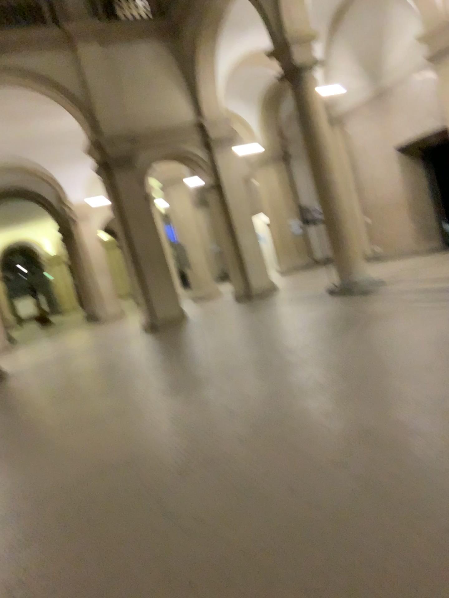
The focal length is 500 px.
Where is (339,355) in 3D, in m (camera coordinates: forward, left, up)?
(4.59, -1.06, -0.58)

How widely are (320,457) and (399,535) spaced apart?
2.70 feet

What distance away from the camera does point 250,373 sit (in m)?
4.80

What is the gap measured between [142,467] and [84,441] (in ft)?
3.29

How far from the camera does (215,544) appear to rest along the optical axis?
90.3 inches

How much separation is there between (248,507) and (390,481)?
2.34 ft

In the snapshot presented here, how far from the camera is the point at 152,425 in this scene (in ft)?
13.4

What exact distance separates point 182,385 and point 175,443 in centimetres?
137

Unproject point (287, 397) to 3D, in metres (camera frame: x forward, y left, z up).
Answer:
(3.93, -0.51, -0.82)

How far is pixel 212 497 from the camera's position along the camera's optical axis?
107 inches

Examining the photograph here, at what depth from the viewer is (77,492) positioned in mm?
3254

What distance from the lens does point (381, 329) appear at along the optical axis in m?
4.98

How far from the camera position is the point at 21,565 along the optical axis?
257cm

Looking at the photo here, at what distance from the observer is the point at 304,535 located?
2.19 metres

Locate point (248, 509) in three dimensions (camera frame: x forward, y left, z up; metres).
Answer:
(2.50, -0.12, -1.09)

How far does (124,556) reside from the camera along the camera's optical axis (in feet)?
7.86

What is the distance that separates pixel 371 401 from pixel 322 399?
15.9 inches
